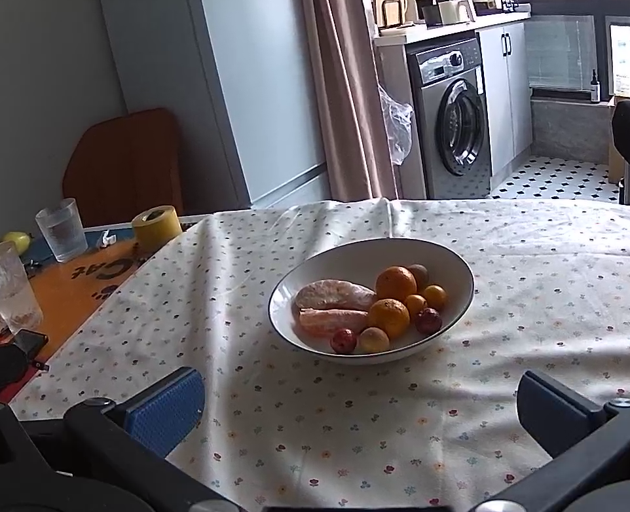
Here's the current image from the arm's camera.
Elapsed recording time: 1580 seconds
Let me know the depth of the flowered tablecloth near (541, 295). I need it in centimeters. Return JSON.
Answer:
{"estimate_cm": 47}
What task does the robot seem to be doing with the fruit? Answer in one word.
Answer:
Sorting
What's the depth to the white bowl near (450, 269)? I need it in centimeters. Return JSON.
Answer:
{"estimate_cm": 50}
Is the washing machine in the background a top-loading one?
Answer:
No, it is a front-loading machine with a round door.
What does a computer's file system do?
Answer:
It organises how files are stored, named and found on a storage device.
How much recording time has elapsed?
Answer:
The elapsed recording time is 1580 seconds.
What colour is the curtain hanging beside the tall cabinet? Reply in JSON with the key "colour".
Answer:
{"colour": "pink"}
